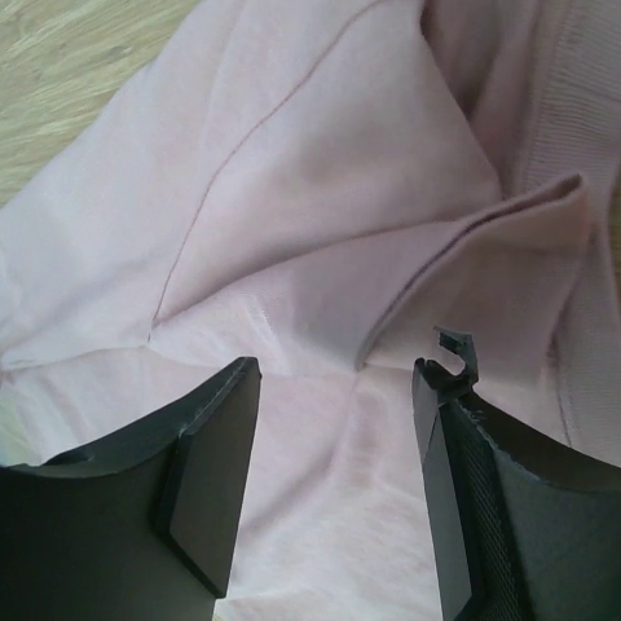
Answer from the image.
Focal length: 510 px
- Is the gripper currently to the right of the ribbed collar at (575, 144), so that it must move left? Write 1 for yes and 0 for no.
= 0
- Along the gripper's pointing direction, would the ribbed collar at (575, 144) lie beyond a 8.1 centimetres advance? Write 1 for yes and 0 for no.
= 0
